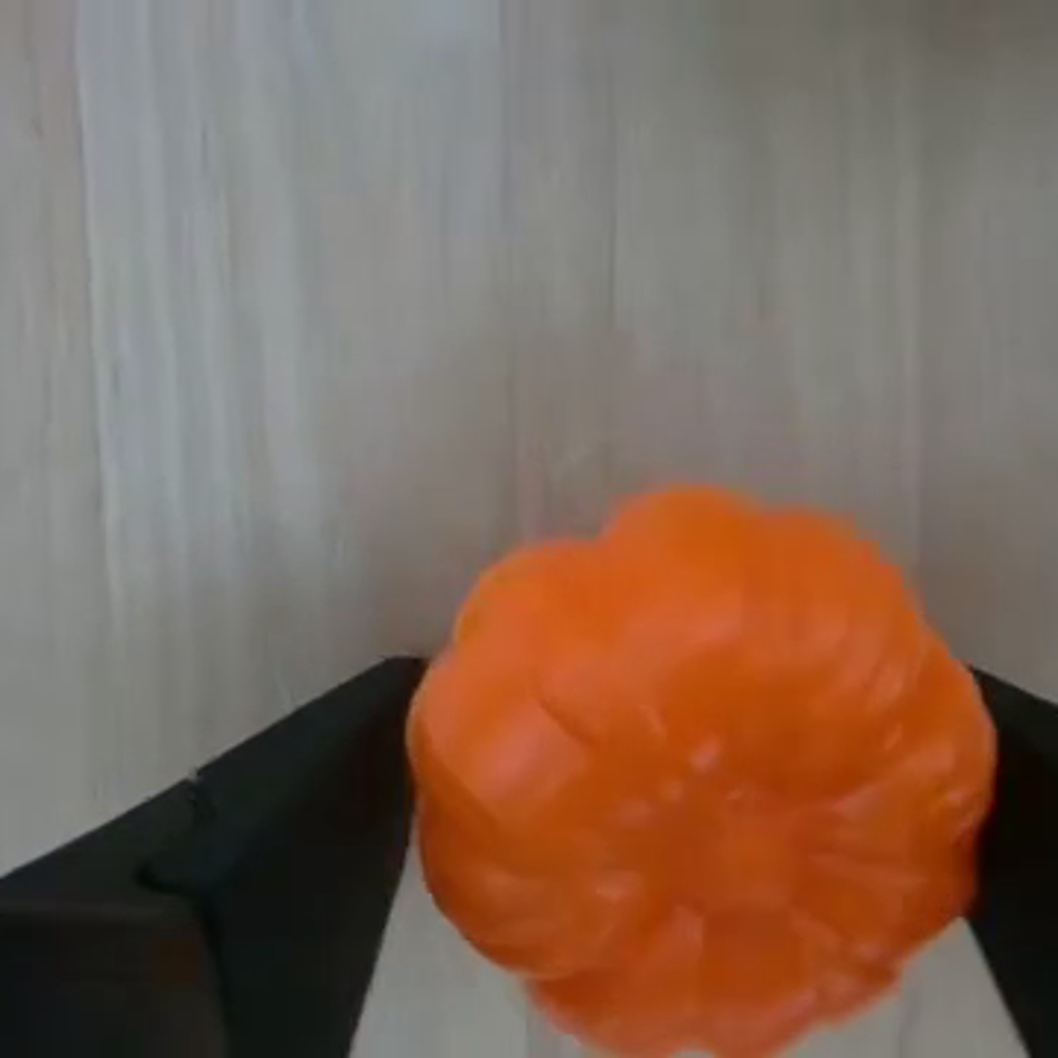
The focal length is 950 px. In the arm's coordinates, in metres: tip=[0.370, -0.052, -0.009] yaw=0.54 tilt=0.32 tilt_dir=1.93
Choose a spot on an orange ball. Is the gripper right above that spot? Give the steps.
Orange ball: pixel (697, 771)
Spot straight below the gripper: (668, 703)
Offset right in the image ≈ -0.003 m
Offset up in the image ≈ 0.002 m
Image right, in the arm's axes = (cos(yaw), sin(yaw)) = (cos(0.54), sin(0.54)) = (0.858, 0.514)
Image up, in the arm's axes = (-sin(yaw), cos(yaw)) = (-0.514, 0.858)
Move = offset right · image right + offset up · image up = -0.003 · (0.858, 0.514) + 0.002 · (-0.514, 0.858) = (-0.004, 0.000) m
New position = tip + move = (0.370, -0.052) + (-0.004, 0.000) = (0.366, -0.052) m
Distance to move = √((-0.004)² + 0.000²) = 0.004 m
Lined up (within 0.02 m)? 0.004 < 0.02, so yes
